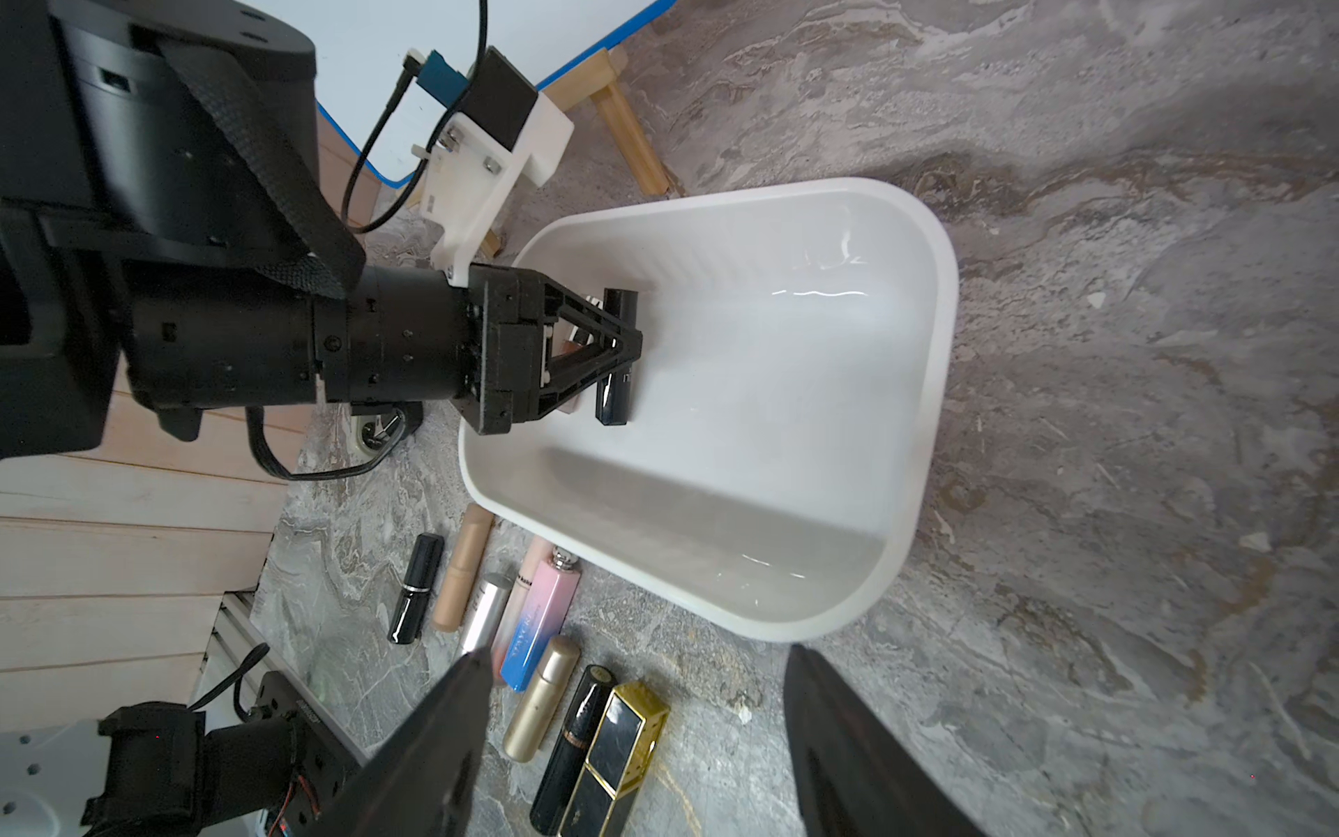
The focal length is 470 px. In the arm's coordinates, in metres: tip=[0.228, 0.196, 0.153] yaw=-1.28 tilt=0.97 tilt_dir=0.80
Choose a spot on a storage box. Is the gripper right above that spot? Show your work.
Storage box: at (936, 405)
Spot straight below the gripper: (833, 634)
Offset right in the picture ≈ 0.056 m
Offset up in the picture ≈ 0.068 m
Picture right, in the arm's axes = (cos(yaw), sin(yaw)) = (cos(-1.28), sin(-1.28)) = (0.287, -0.958)
Picture up, in the arm's axes = (-sin(yaw), cos(yaw)) = (0.958, 0.287)
Move = offset right × picture right + offset up × picture up = 0.056 × (0.287, -0.958) + 0.068 × (0.958, 0.287) = (0.081, -0.034) m
Target = tip + move = (0.228, 0.196) + (0.081, -0.034) = (0.309, 0.162) m
Length of the move = √(0.081² + (-0.034)²) = 0.088 m
Lined up (within 0.02 m)? 0.088 ≥ 0.02, so no
